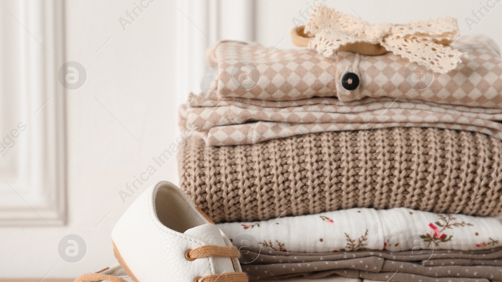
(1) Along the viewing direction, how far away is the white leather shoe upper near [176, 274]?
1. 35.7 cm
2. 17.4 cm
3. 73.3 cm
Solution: 1.
